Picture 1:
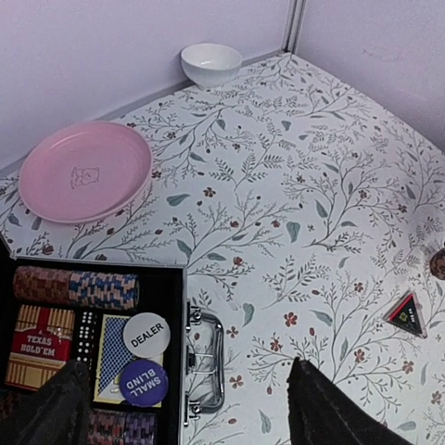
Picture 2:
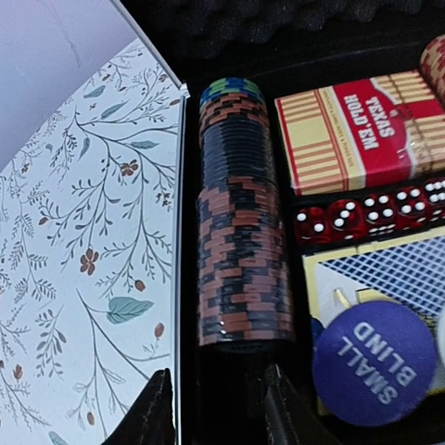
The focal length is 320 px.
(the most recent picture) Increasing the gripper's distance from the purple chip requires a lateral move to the left.
